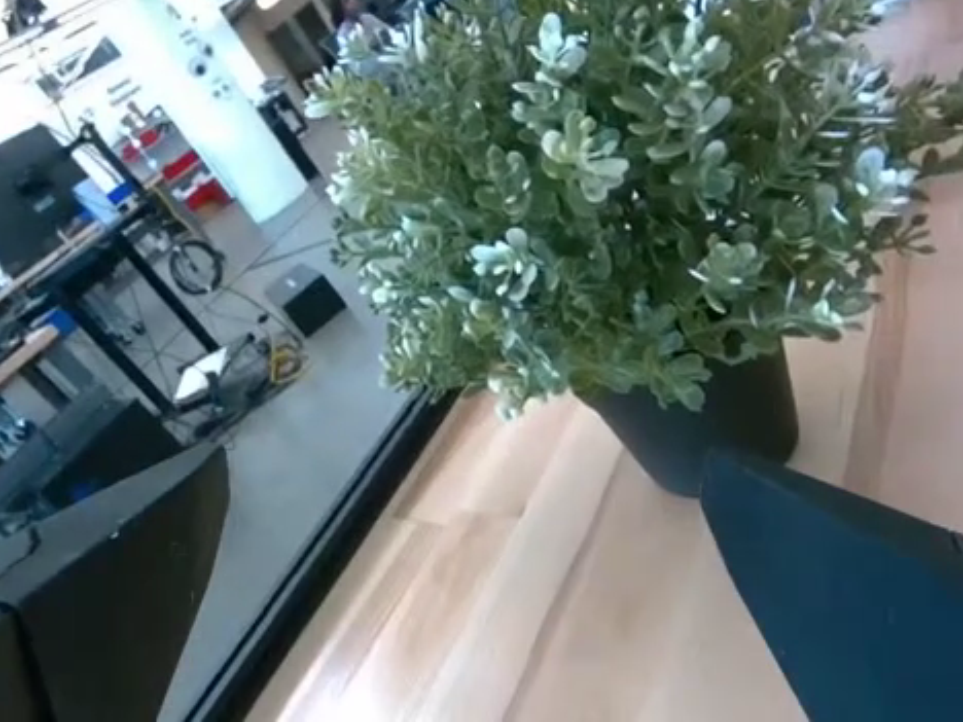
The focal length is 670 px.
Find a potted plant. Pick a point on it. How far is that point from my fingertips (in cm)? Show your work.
Where the fingertips would meet: pixel (470, 474), depth ≈ 11.0 cm
Potted plant: pixel (630, 208), depth ≈ 18.9 cm
Forward = object depth − fingertip depth = 18.9 − 11.0 = 7.9 cm
Right of the fingertips ≈ 5.3 cm
Down from the fingertips ≈ -6.1 cm
Distance = √(forward² + right² + down²) = √(7.9² + 5.3² + (-6.1)²) = 11.3 cm
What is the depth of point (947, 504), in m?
0.202
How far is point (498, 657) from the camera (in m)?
0.264
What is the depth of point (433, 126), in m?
0.208
